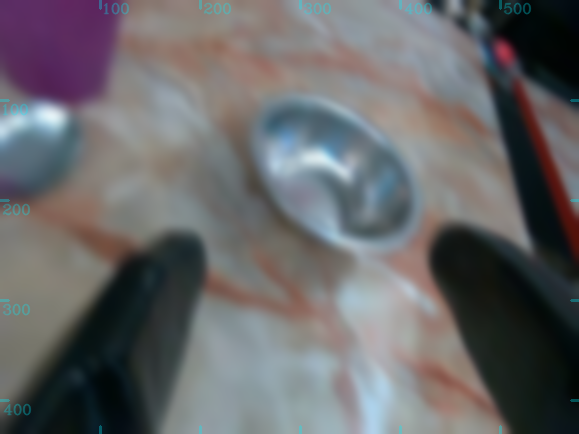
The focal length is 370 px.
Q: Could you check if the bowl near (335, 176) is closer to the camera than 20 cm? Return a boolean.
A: false
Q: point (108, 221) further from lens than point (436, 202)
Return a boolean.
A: false
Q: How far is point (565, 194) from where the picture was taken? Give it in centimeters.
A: 48
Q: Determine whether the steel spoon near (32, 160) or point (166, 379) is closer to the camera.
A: point (166, 379)
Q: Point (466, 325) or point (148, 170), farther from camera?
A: point (148, 170)
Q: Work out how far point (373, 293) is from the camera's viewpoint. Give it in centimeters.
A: 23
